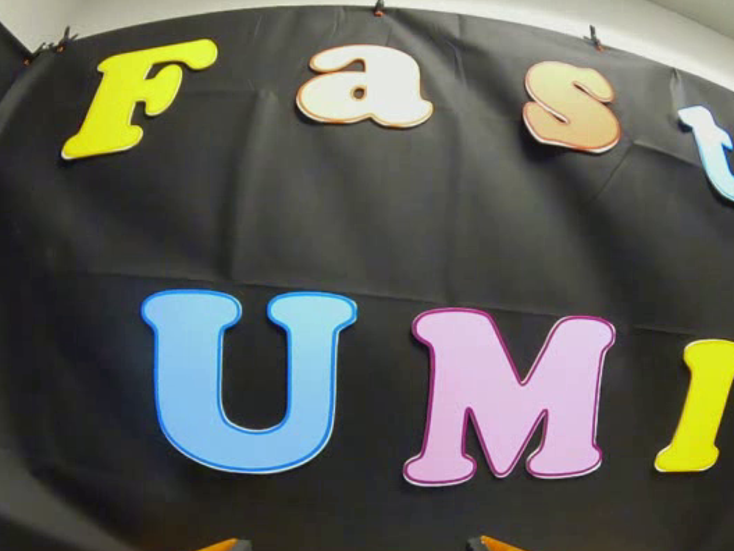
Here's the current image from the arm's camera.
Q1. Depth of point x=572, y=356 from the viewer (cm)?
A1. About 67.5 centimeters from the camera.

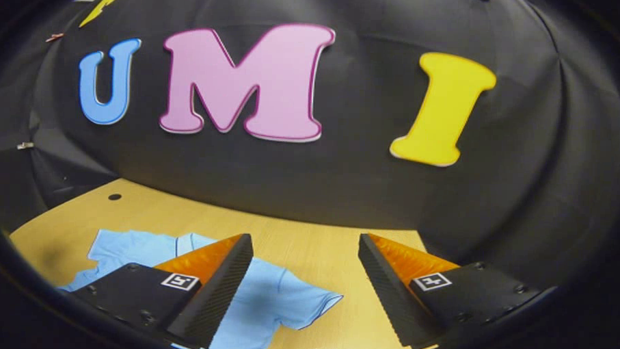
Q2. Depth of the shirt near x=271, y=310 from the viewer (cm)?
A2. About 35.6 centimeters from the camera.

